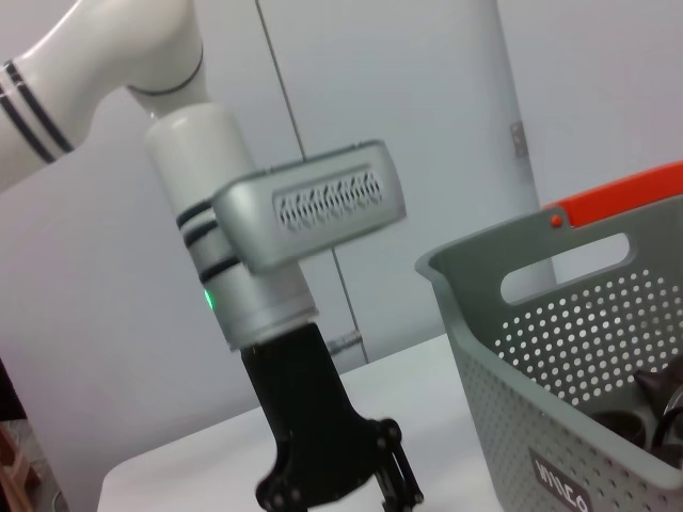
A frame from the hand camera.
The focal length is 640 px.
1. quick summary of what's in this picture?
A white robot arm with a black gripper reaches down over a white table, beside a perforated plastic basket with dark items inside, in front of pale panels.
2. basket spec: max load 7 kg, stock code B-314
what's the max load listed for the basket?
The basket's listed max load is 7 kg.
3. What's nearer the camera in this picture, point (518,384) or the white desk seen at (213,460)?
Point (518,384).
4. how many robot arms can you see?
just one
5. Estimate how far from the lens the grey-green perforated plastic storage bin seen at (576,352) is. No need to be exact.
52 centimetres.
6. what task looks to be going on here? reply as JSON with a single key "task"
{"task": "unclear from one frame; a robot arm is positioned over a table next to a basket holding dark items, possibly for pick-and-place"}
